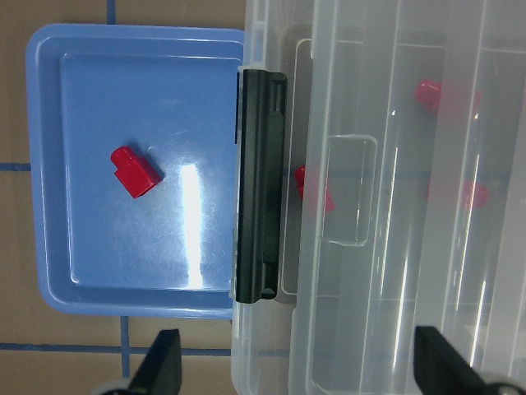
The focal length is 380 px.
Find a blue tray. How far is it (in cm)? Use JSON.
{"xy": [152, 90], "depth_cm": 44.3}
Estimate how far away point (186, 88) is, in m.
0.442
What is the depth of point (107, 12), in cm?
43.2
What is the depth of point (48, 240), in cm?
44.7
